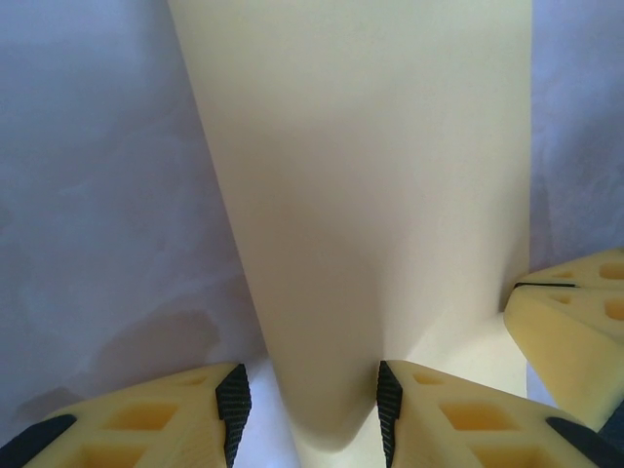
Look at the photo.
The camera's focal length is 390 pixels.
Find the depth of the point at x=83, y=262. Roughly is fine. 7 cm
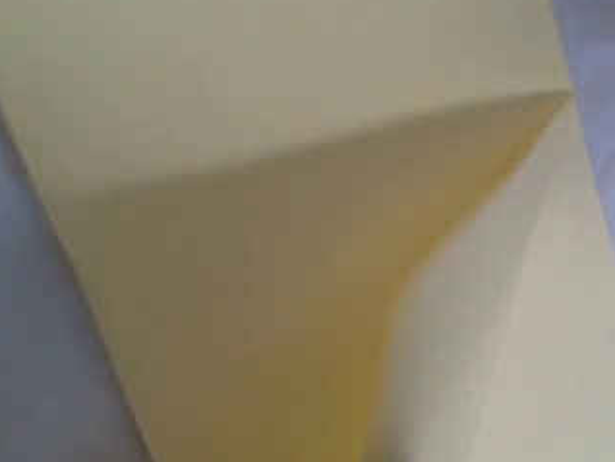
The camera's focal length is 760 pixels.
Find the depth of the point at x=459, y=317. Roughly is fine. 13 cm
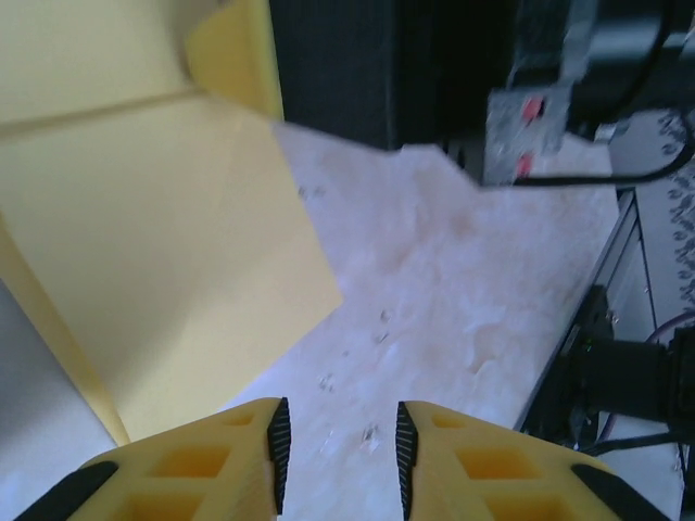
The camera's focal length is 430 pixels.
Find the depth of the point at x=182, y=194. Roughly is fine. 14 cm
